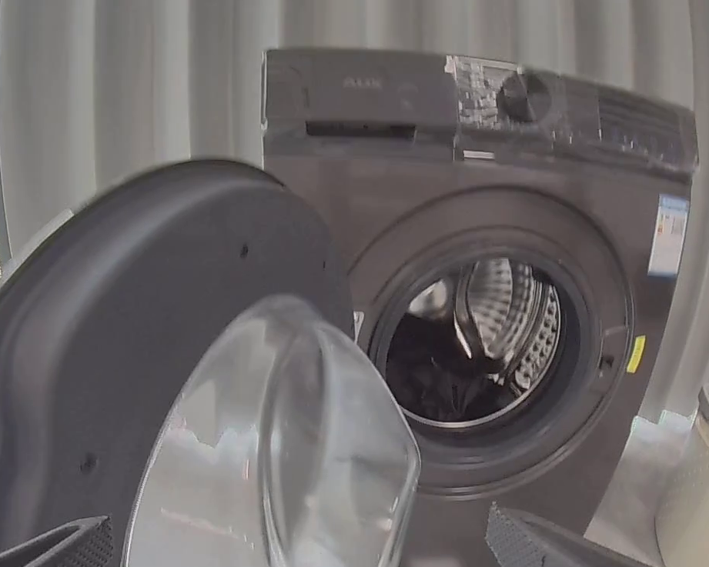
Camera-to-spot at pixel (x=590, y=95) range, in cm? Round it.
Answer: 45 cm
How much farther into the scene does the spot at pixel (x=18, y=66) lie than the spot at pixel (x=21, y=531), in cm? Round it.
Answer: 56 cm
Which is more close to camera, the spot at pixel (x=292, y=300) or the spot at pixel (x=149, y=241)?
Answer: the spot at pixel (x=149, y=241)
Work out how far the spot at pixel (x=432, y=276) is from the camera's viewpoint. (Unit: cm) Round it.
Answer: 49 cm
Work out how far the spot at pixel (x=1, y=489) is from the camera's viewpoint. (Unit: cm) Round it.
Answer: 9 cm
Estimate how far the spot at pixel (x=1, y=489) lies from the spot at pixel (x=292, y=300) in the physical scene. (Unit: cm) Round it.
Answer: 21 cm
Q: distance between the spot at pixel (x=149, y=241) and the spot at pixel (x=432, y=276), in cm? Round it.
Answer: 39 cm
